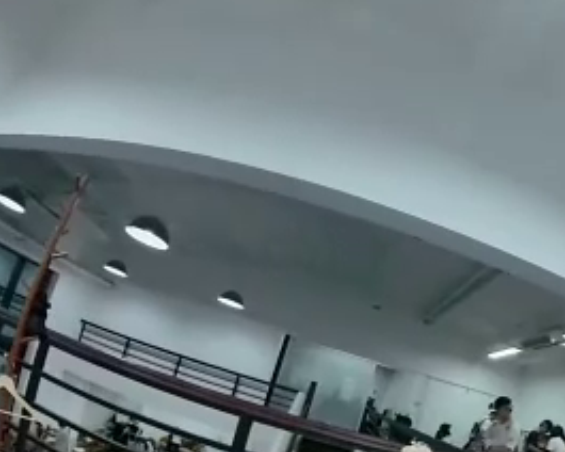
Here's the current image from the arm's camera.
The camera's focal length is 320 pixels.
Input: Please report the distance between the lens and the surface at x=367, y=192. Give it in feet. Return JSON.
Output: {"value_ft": 5.7}
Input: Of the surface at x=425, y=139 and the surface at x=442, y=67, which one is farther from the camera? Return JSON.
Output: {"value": "surface at x=442, y=67"}
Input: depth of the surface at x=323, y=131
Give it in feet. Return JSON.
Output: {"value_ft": 6.6}
